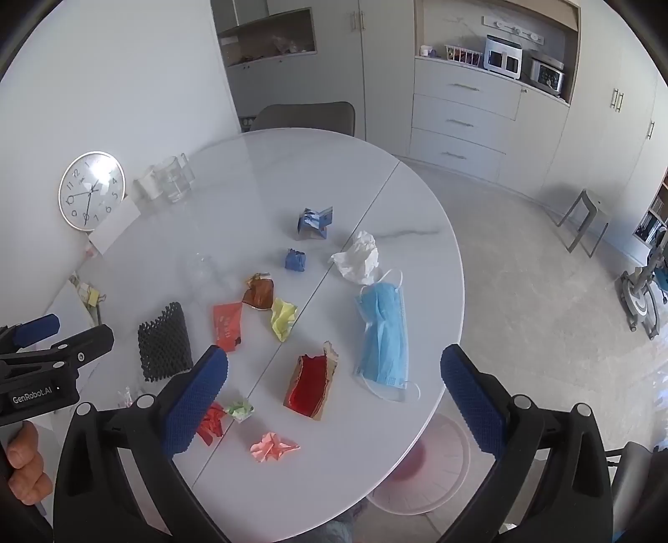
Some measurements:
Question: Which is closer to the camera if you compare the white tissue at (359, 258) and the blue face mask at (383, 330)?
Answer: The blue face mask is in front.

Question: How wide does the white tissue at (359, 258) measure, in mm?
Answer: Approximately 75mm.

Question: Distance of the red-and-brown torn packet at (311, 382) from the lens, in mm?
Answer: About 287mm.

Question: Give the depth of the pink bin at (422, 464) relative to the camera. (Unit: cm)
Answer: It's about 51.4cm away.

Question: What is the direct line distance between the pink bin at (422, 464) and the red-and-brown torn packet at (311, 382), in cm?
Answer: Roughly 50.7cm in a straight line.

